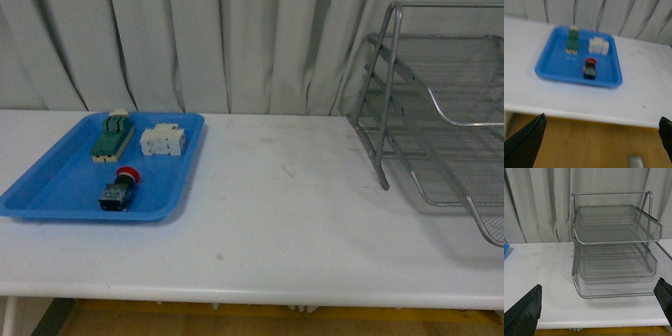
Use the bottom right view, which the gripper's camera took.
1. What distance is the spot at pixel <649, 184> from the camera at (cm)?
62.6 cm
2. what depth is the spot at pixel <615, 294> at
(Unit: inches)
12.6 in
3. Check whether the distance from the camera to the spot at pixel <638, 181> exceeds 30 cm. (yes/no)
yes
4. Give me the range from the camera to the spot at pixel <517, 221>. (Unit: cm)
68.5 cm
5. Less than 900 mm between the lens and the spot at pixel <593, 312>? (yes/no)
yes
